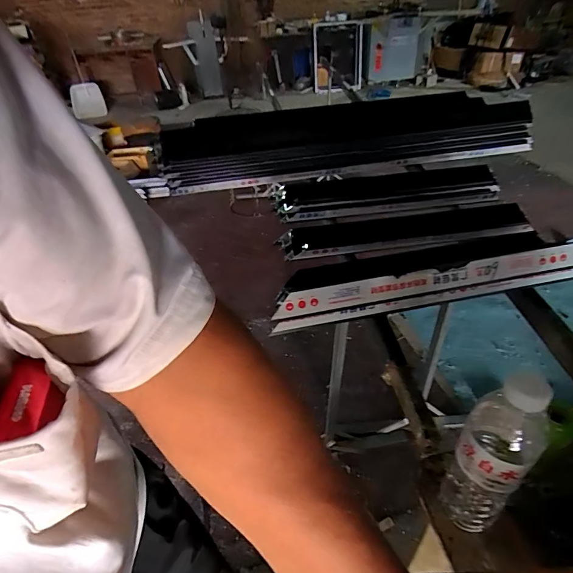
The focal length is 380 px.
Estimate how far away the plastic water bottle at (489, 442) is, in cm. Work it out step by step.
Endpoints: (544, 378), (448, 517)
Physical size ≈ 16.7 cm
Apparent size = √((544 − 448)² + (517 − 378)²) = 169 px
Depth = focal length × physical size / apparent size = 380 × 16.7 / 169 = 37.6 cm
